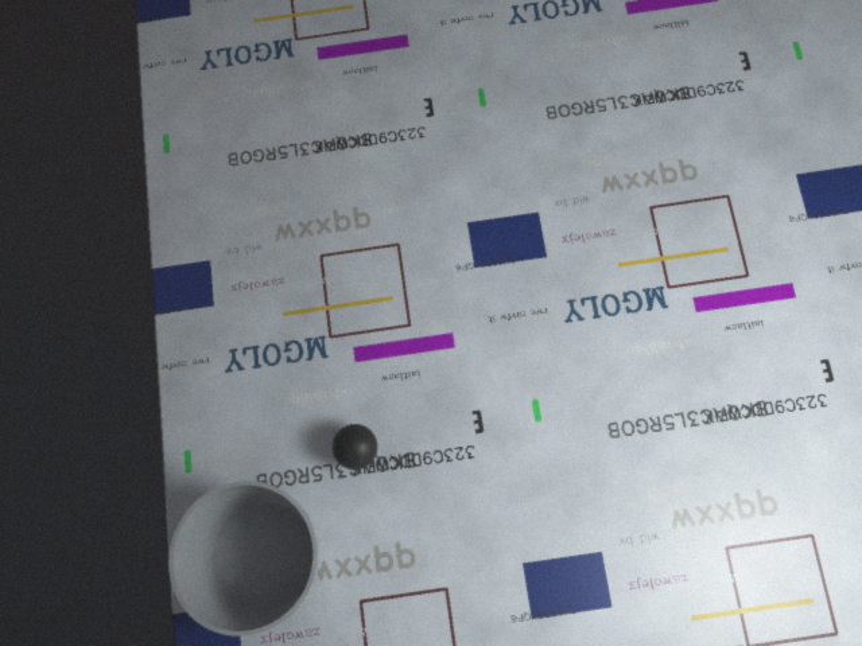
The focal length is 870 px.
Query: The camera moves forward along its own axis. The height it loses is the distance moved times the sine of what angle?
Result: ~75°
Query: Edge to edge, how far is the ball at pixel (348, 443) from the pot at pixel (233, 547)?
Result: ~4.9 cm
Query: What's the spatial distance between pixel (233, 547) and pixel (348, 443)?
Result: ~13.7 cm
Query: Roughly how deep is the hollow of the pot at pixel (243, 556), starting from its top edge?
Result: ~7.2 cm
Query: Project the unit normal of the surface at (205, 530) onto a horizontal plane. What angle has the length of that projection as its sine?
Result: ~81°
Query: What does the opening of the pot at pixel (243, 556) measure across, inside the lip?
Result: ~11.0 cm
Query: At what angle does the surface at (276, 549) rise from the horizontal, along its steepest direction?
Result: ~0°
